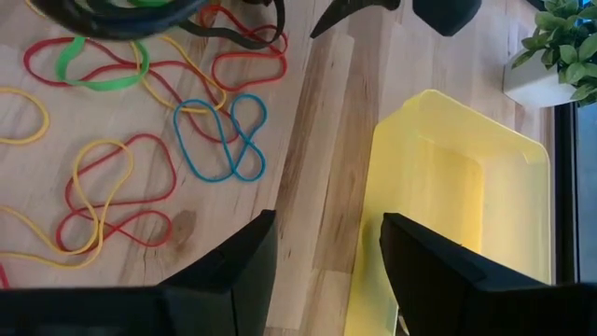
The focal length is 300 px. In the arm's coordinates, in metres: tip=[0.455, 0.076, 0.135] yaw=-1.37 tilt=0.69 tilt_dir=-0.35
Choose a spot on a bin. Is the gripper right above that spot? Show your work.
Bin: at (448, 205)
Where the gripper would land: (246, 227)
Gap right in the picture ≈ 0.223 m
Gap up in the picture ≈ 0.025 m
Picture right, in the arm's axes = (cos(yaw), sin(yaw)) = (cos(-1.37), sin(-1.37)) = (0.199, -0.980)
Picture up, in the arm's axes = (-sin(yaw), cos(yaw)) = (0.980, 0.199)
Move = gap right × picture right + gap up × picture up = 0.223 × (0.199, -0.980) + 0.025 × (0.980, 0.199) = (0.069, -0.214) m
New position = tip + move = (0.455, 0.076) + (0.069, -0.214) = (0.524, -0.138) m
Distance to move = √(0.069² + (-0.214)²) = 0.225 m
Lined up (within 0.02 m)? 0.225 ≥ 0.02, so no
